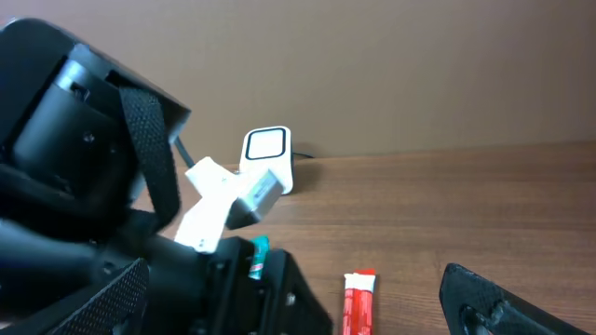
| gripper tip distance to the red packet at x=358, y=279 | 243 mm |
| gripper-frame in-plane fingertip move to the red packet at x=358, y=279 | 65 mm to the right; 166 mm down |
